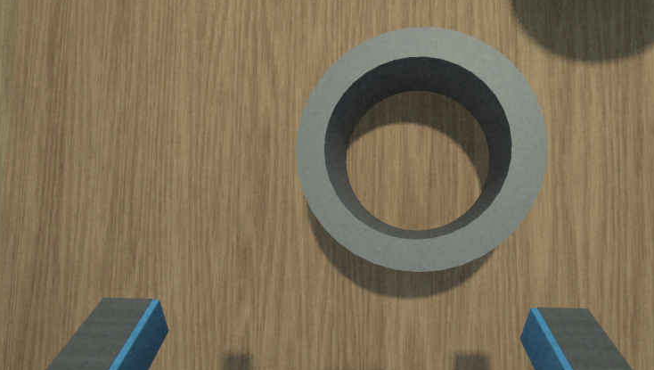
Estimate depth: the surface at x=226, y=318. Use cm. I'd say 21.9cm.
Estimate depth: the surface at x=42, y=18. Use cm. I'd say 26.5cm.
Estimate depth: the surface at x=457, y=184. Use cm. I'd say 18.9cm.
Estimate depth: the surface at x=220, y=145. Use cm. I'd say 22.5cm.
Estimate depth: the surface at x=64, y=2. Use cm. I'd say 26.1cm.
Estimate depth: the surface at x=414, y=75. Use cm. I'd say 17.2cm.
